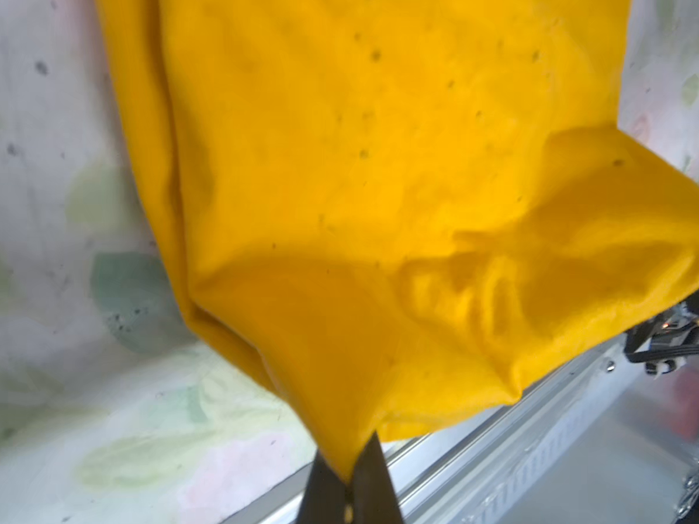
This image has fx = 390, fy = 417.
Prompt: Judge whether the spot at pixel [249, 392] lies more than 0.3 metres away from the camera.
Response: No

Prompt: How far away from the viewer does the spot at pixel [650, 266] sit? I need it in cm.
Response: 15.5

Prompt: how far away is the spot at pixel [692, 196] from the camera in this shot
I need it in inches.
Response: 6.3

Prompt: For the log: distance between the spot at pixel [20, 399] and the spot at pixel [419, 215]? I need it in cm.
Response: 12.5

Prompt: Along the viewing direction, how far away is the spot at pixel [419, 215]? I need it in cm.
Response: 14.1

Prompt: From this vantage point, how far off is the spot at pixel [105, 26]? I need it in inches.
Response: 3.3

